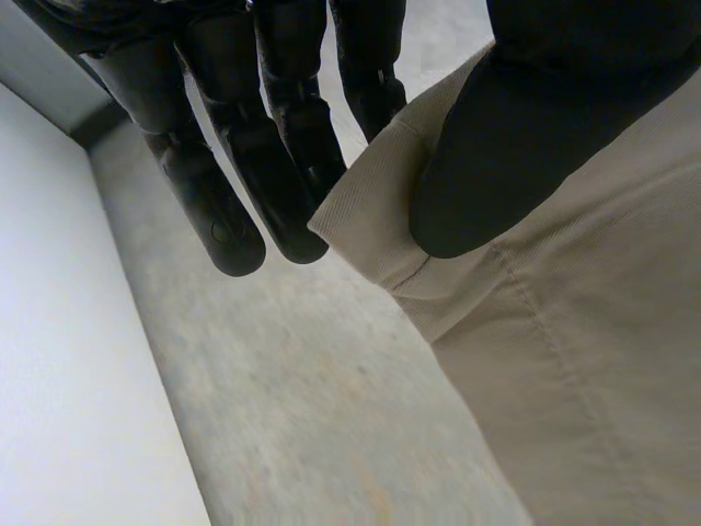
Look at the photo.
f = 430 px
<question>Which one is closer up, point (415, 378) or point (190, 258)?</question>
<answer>Point (415, 378)</answer>
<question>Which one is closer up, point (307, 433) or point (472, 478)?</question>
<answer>Point (472, 478)</answer>
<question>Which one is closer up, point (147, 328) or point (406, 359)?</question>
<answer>Point (406, 359)</answer>
